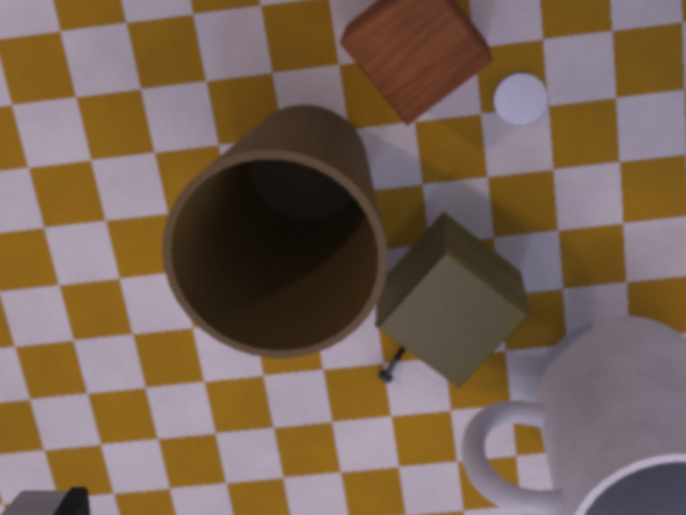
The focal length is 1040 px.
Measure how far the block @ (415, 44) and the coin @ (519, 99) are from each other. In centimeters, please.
6.5
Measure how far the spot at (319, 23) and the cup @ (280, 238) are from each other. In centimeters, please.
8.9
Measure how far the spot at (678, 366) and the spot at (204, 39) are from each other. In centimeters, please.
23.6
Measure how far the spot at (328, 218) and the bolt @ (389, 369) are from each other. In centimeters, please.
7.9
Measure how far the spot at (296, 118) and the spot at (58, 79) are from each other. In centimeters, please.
11.1
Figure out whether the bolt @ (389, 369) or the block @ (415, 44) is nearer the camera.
block
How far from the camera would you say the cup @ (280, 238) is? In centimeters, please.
43.1
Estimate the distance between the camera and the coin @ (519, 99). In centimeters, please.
42.4
